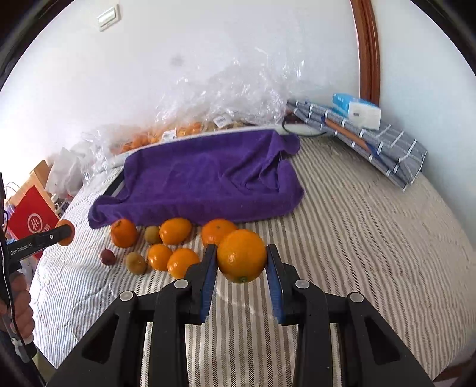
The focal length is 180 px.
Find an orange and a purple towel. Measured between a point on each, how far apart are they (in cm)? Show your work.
Orange: at (242, 250), depth ≈ 10.1 cm
Purple towel: at (235, 176), depth ≈ 29.3 cm
Offset across the image ≈ 6.9 cm
Depth offset = 29.3 − 10.1 = 19.2 cm
Total distance = √(offset across the image² + depth offset²) = √(6.9² + 19.2²) = 20.4 cm
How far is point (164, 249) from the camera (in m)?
0.19
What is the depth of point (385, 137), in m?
0.30
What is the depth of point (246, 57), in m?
0.34
